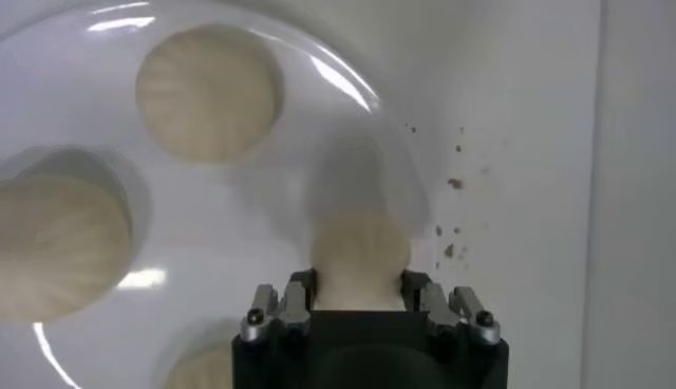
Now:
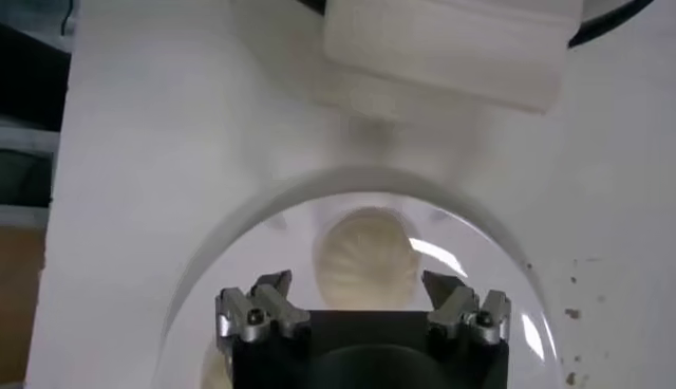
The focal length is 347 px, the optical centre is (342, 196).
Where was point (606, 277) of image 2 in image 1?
[491, 149]
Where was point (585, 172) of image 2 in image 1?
[477, 38]
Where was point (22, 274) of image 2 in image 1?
out of view
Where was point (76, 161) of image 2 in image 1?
out of view
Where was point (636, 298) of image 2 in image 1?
[517, 172]
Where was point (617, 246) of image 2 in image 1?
[503, 119]
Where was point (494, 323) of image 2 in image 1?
on the gripper
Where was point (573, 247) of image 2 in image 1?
[459, 115]
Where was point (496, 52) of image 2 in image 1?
out of view
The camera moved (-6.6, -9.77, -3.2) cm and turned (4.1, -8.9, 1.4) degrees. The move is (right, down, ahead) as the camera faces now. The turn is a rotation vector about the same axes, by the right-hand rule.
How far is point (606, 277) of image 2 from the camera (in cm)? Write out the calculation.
Match in image 1: (491, 149)
Lens distortion: small
With the camera's turn undone = (491, 149) rotated by (-4.1, 8.9, -1.4) degrees = (557, 167)
Disparity in y = 167 − 277 = -110 px
Pixels from centre = 167 − 196 = -29 px
Depth = (focal length × move down − pixels from centre × move ahead) / disparity = (347 × (-9.77) − (-29) × (-3.2)) / (-110) = (-3390.19 − 92.8) / (-110) = -3482.99 / (-110) = 31.7 cm
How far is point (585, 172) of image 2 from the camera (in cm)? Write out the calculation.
Match in image 1: (477, 38)
Lens distortion: small
With the camera's turn undone = (477, 38) rotated by (-4.1, 8.9, -1.4) degrees = (534, 53)
Disparity in y = 53 − 172 = -119 px
Pixels from centre = 53 − 196 = -143 px
Depth = (focal length × move down − pixels from centre × move ahead) / disparity = (347 × (-9.77) − (-143) × (-3.2)) / (-119) = (-3390.19 − 457.6) / (-119) = -3847.79 / (-119) = 32.3 cm
